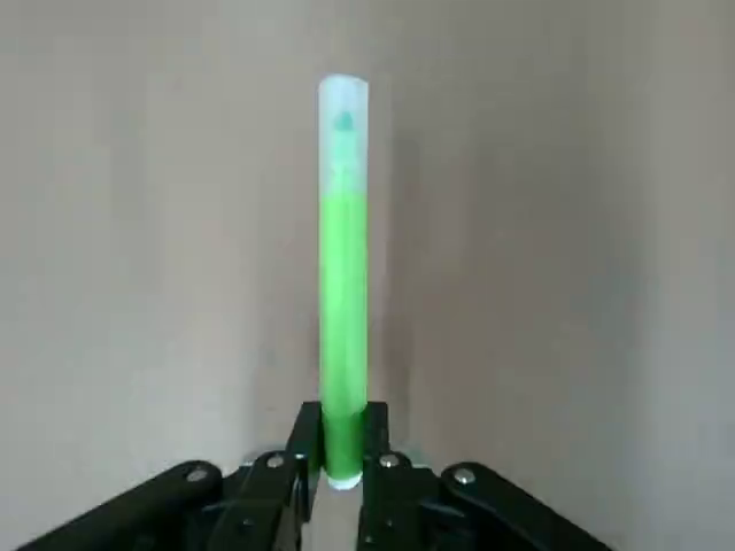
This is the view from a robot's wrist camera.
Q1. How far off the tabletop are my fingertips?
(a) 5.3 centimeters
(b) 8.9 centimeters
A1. (b) 8.9 centimeters

